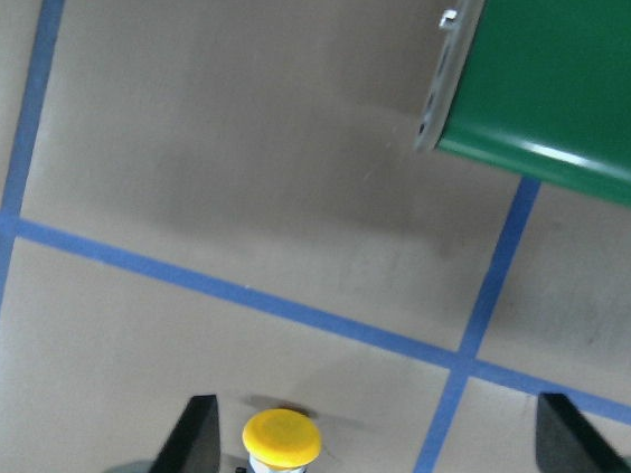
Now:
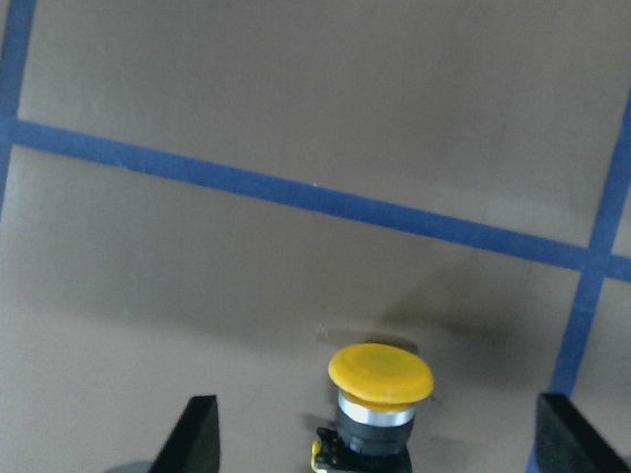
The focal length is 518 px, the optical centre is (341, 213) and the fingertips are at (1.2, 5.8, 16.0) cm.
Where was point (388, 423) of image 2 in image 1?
out of view
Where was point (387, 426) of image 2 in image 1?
out of view
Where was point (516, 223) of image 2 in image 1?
[402, 328]
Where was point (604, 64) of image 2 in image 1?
[477, 223]
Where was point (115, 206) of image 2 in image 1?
[92, 290]
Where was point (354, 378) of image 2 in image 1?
[258, 444]
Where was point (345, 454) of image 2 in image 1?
out of view
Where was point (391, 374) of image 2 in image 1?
[287, 442]
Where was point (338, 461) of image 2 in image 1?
out of view
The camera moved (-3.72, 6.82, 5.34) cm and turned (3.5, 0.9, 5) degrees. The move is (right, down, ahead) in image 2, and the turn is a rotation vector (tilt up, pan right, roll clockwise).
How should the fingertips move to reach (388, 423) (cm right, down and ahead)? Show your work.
Match in image 1: out of view, so can't triangulate
Estimated depth ≈ 18.2 cm
Right of the camera = (x - centre x) × depth / focal length = (388 - 341) × 18.2 / 518 = 1.7 cm
Down from the camera = (y - centre y) × depth / focal length = (423 - 213) × 18.2 / 518 = 7.4 cm
Offset = (right, down, depth) - fingertips = (1.7, 7.4, 18.2) - (1.2, 5.8, 16.0) = (0.5, 1.6, 2.2) cm
Between the fingers? no
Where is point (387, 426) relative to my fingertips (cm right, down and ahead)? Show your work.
Match in image 1: out of view, so can't triangulate
Estimated depth ≈ 18.2 cm
Right of the camera = (x - centre x) × depth / focal length = (387 - 341) × 18.2 / 518 = 1.6 cm
Down from the camera = (y - centre y) × depth / focal length = (426 - 213) × 18.2 / 518 = 7.5 cm
Offset = (right, down, depth) - fingertips = (1.6, 7.5, 18.2) - (1.2, 5.8, 16.0) = (0.4, 1.7, 2.2) cm
Between the fingers? no
